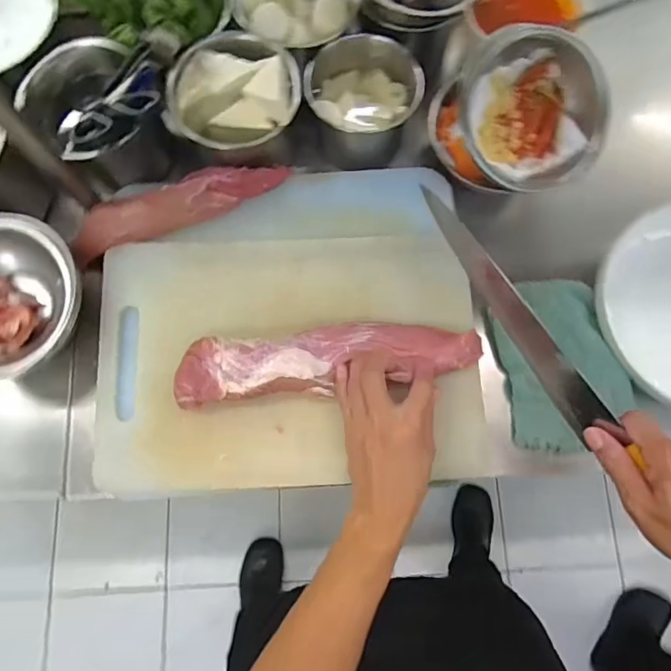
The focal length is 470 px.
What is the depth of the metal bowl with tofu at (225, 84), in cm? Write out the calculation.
Opposite edges: (165, 91), (301, 91)
Real size ≈ 14.4 cm
Size in pixels = 301 − 165 = 136 px
Depth = focal length × real size / size in pixels = 470 × 14.4 / 136 = 49.8 cm
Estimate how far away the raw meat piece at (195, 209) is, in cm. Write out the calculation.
Opposite edges: (72, 250), (289, 169)
Real size ≈ 25.0 cm
Size in pixels = √((289 − 72)² + (250 − 169)²) = 232 px
Depth = focal length × real size / size in pixels = 470 × 25.0 / 232 = 50.6 cm
